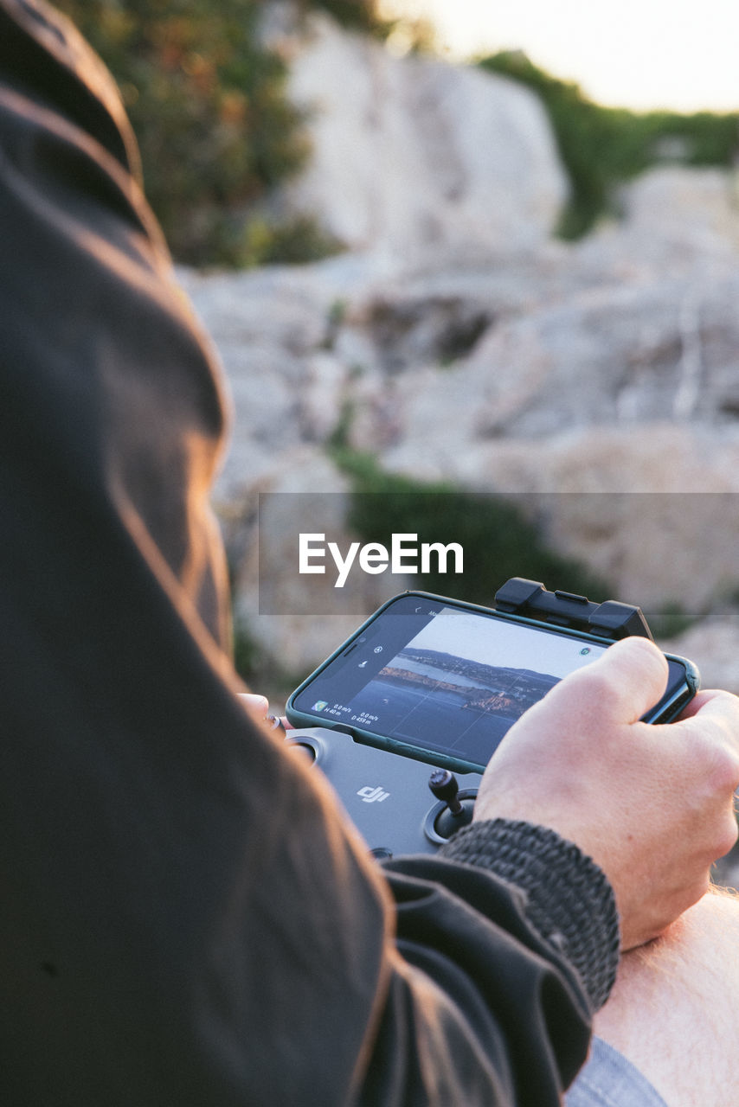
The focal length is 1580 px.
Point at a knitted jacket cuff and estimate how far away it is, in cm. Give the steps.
Position in the image: (550, 892)
Endpoints: (485, 822), (617, 965)
Apparent size = sqrt((617 - 485)^2 + (965 - 822)^2) = 195 px
True size: about 6.5 cm
Distance from the camera = focal length * true size / apparent size = 1580 * 6.5 / 195 = 52.7 cm
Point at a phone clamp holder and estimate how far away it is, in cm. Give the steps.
Position in the image: (571, 610)
Endpoints: (495, 592), (651, 631)
Apparent size = sqrt((651 - 495)^2 + (631 - 592)^2) = 161 px
True size: about 6.5 cm
Distance from the camera = focal length * true size / apparent size = 1580 * 6.5 / 161 = 63.8 cm
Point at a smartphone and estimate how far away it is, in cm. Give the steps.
Position in the image: (453, 679)
Endpoints: (296, 688), (691, 665)
Apparent size = sqrt((691 - 296)^2 + (688 - 665)^2) = 396 px
True size: about 15.9 cm
Distance from the camera = focal length * true size / apparent size = 1580 * 15.9 / 396 = 63.4 cm
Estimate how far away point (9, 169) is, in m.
0.465
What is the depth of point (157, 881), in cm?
46.9
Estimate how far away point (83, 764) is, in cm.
46.7
